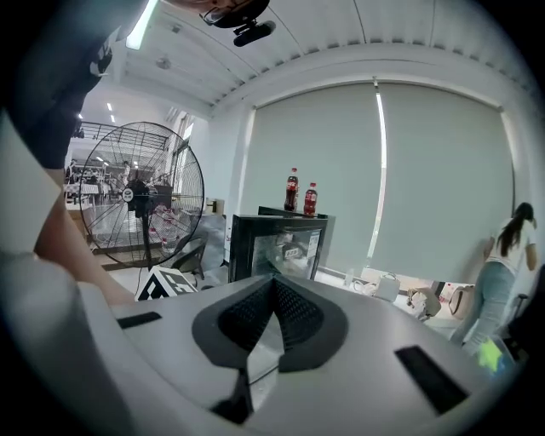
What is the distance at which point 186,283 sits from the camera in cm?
15.7

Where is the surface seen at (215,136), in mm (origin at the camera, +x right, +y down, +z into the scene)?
(-1091, -1426, 2060)

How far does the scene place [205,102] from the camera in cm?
197.4

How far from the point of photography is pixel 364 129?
965mm

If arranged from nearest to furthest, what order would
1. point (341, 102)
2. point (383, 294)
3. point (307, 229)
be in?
point (307, 229) → point (383, 294) → point (341, 102)

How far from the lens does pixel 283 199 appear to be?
151.6cm

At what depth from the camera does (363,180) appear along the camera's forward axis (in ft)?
3.353

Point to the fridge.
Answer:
[278,248]

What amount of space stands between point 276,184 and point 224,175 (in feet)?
2.799

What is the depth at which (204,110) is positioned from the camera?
2030mm

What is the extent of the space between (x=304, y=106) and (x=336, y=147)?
29.36 inches

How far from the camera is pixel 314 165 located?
4.227ft

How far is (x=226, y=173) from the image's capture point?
70.99 inches

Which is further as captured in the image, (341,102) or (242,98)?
(242,98)

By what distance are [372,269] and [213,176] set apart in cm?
251.1

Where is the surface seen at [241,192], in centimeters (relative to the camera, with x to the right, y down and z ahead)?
(-51.0, -32.9, 192.1)

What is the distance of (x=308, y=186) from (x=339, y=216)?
44.4 centimetres

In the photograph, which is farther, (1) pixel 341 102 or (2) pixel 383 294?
(1) pixel 341 102
